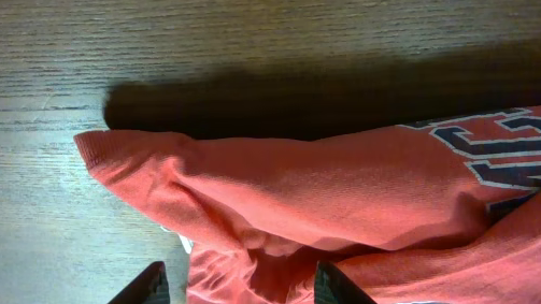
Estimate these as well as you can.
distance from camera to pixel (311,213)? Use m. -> The depth is 0.140 m.
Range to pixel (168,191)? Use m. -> Estimated at 0.146 m.
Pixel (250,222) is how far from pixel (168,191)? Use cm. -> It's about 4.4 cm.
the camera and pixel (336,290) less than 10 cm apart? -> Yes
